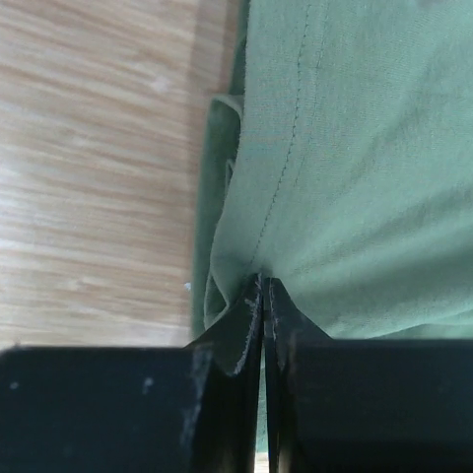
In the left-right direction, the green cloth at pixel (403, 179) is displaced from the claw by 6 cm to the right.
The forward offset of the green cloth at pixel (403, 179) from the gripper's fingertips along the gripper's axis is 3 cm.
